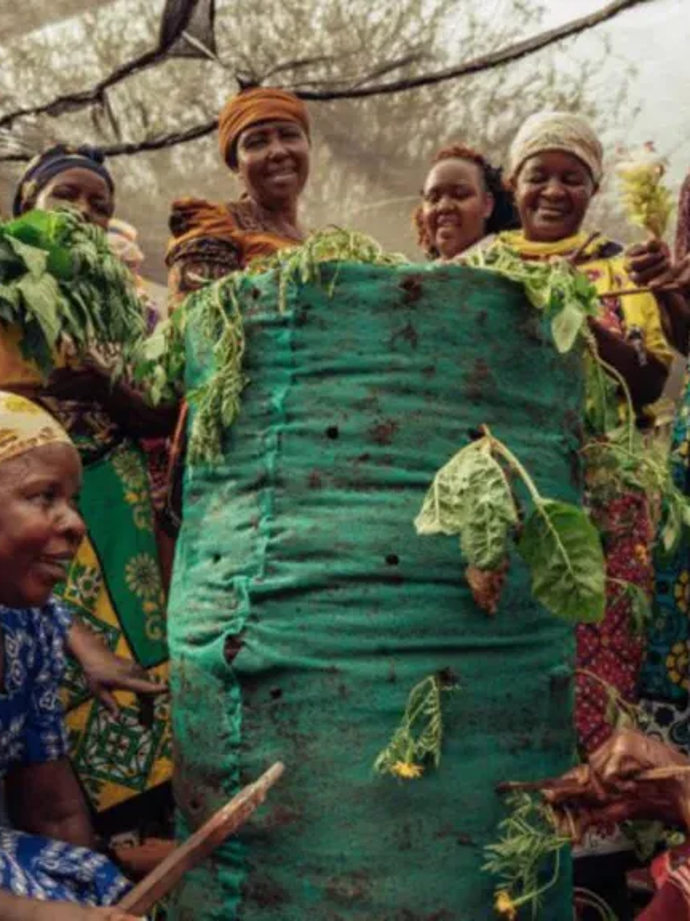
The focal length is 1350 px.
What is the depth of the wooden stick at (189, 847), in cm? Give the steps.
Edge pixels: (126, 912), (284, 764)
Real size ≈ 31.5 cm
Size in the image = √((284 - 126)² + (912 - 764)²) = 216 px
Distance from the camera = focal length × real size / size in the image = 1350 × 31.5 / 216 = 196.9 cm
